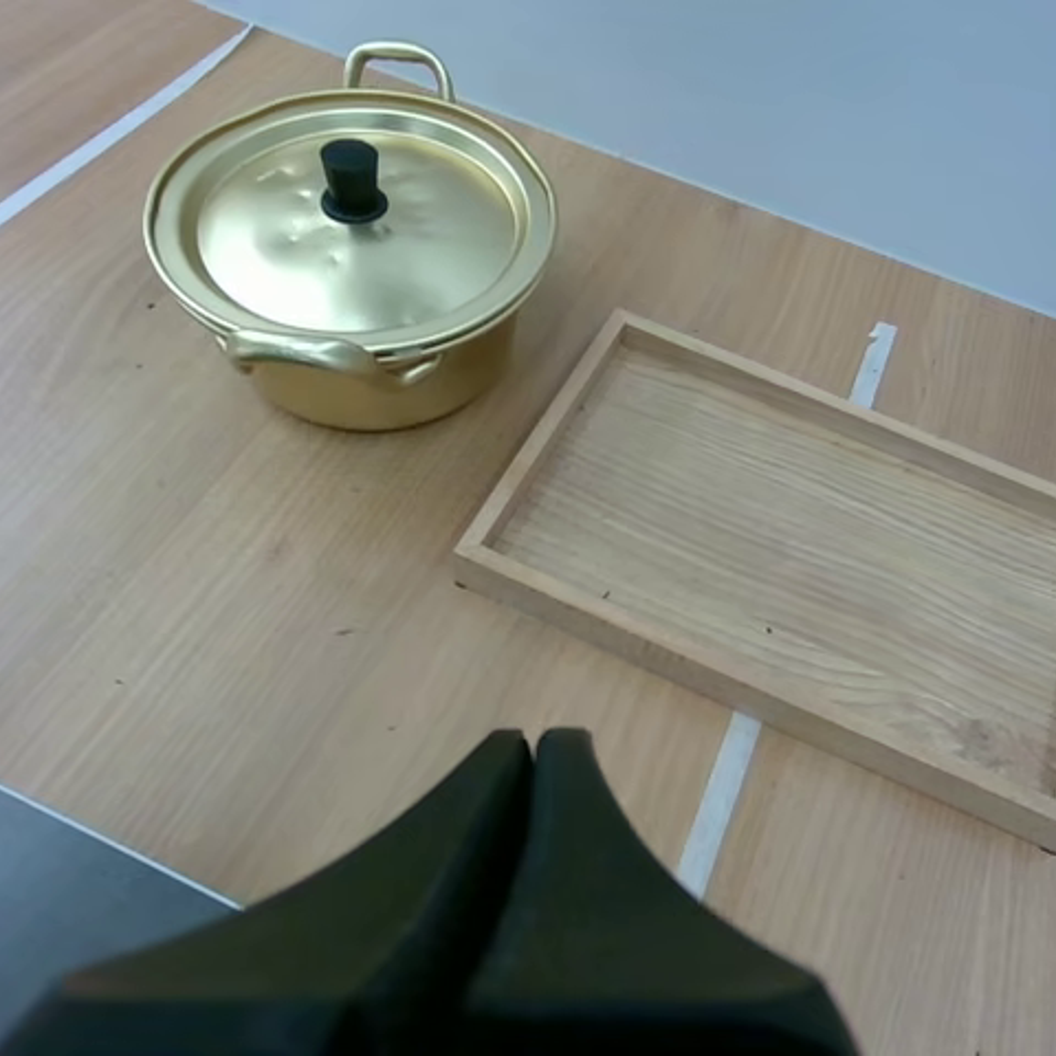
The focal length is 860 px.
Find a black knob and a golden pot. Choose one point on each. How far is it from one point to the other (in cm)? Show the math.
Black knob: at (355, 177), depth ≈ 33.9 cm
Golden pot: at (355, 251), depth ≈ 34.6 cm
Offset in the image plane ≈ 2.8 cm
Depth offset = 34.6 - 33.9 = 0.7 cm
Distance = sqrt(offset in the image plane^2 + depth offset^2) = sqrt(2.8^2 + 0.7^2) = 2.9 cm
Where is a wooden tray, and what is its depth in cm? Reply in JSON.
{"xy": [551, 597], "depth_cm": 33.2}
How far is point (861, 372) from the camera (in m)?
0.451
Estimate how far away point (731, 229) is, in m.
0.501
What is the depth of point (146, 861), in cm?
28.6
